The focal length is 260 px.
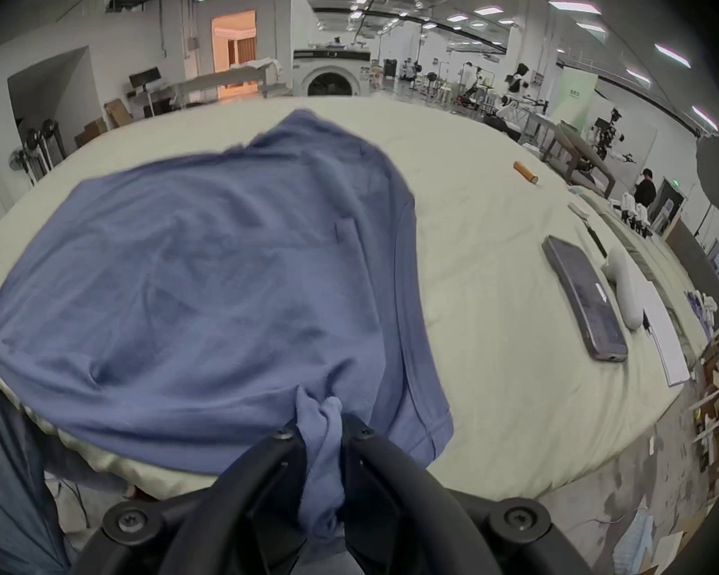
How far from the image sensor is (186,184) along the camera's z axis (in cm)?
28.6

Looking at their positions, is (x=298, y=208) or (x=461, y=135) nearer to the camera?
(x=298, y=208)

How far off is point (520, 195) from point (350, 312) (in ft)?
1.30

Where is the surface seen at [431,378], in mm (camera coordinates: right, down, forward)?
(47, 57, 153)

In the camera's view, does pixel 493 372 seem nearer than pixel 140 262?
Yes

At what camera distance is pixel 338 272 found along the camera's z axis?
0.20 metres

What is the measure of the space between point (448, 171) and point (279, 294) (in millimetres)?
342

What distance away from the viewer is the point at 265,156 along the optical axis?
329 millimetres

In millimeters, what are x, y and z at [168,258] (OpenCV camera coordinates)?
(-179, -31, 197)

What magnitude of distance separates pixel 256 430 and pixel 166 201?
1.043 feet

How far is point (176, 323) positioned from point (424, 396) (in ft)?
0.61

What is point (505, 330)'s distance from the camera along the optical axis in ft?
0.61

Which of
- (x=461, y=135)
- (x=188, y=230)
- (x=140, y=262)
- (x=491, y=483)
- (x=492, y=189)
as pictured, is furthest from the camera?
(x=461, y=135)

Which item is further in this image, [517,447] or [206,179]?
[206,179]

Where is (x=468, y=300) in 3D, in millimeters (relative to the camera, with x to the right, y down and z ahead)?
(90, 10, 200)

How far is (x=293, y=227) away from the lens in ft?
0.77

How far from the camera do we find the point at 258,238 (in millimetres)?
223

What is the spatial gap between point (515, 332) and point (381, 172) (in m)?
0.24

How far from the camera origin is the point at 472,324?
0.18m

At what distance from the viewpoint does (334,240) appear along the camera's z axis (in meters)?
0.23

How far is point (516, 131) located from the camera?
352.2cm

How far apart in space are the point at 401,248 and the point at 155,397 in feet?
0.74

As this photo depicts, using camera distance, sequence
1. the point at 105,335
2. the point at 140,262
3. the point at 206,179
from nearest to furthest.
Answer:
the point at 105,335, the point at 140,262, the point at 206,179
